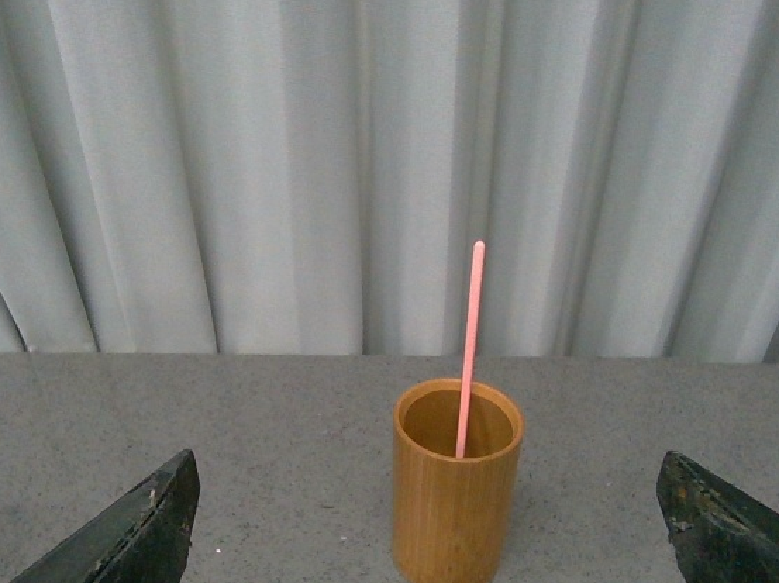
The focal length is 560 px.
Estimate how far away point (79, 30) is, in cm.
47.6
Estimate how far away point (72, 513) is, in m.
0.457
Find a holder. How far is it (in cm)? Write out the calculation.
Position in the image: (458, 507)
Edges: (393, 487), (512, 487)
Size in pixels = 512 - 393 = 119 px
True size: about 7.5 cm
Distance = focal length * true size / size in pixels = 560 * 7.5 / 119 = 35.3 cm
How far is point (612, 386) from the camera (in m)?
0.603
